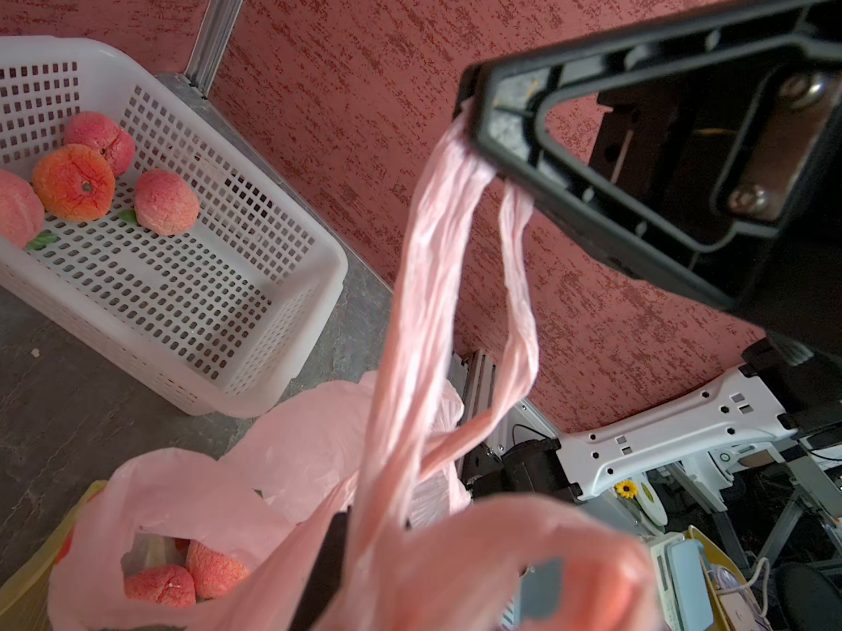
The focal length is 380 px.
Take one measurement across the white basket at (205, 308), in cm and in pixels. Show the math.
Actual size ~ 25.6 cm
Edge pixels: (10, 290), (156, 80)
Size in pixels = sqrt((156 - 10)**2 + (290 - 80)**2) = 256 px
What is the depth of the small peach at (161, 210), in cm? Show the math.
Actual size ~ 6.2 cm
Edge pixels: (152, 230), (179, 176)
Size in pixels = sqrt((179 - 152)**2 + (230 - 176)**2) = 60 px
Distance = focal length * actual size / size in pixels = 380 * 6.2 / 60 = 39.3 cm
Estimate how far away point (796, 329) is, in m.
0.09
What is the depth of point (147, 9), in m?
0.54
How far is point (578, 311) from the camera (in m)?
0.68
